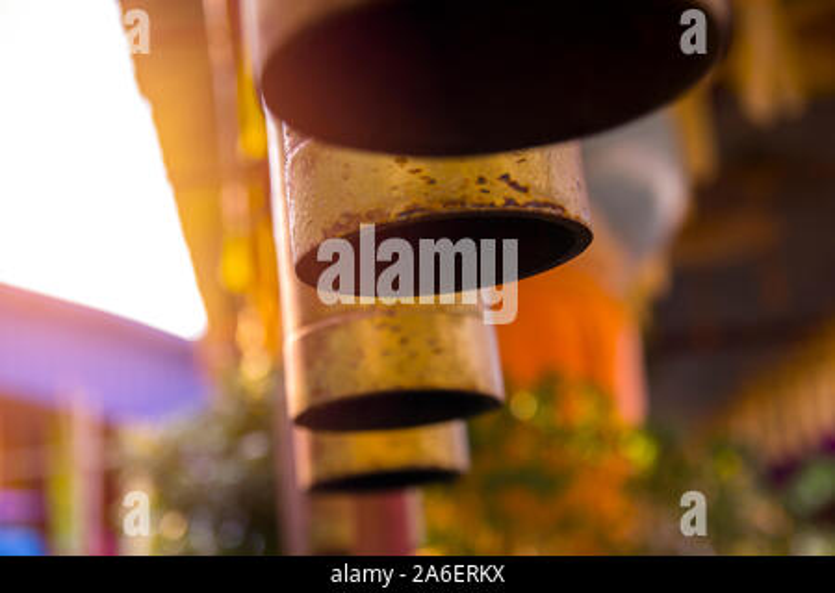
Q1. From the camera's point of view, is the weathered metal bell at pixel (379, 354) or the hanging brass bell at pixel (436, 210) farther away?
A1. the weathered metal bell

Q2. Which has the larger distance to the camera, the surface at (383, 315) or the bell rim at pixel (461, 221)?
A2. the surface at (383, 315)

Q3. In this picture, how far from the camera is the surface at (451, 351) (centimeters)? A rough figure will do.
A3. ~125 centimeters

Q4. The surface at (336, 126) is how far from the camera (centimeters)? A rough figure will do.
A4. ~93 centimeters

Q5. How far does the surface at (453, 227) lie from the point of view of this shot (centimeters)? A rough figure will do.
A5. ~106 centimeters

